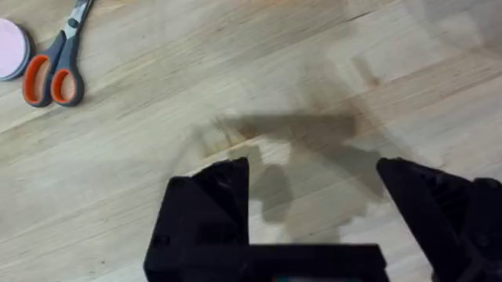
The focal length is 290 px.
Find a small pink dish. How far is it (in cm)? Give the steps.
Pixel: (12, 48)
Edge pixels: (15, 24), (15, 77)
Size in the image = 77 − 24 = 53 px
Real size ≈ 6.8 cm
Depth = focal length × real size ÷ size in the image = 290 × 6.8 ÷ 53 = 37.2 cm
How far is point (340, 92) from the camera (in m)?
0.357
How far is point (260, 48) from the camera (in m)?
0.365
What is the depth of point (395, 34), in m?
0.354
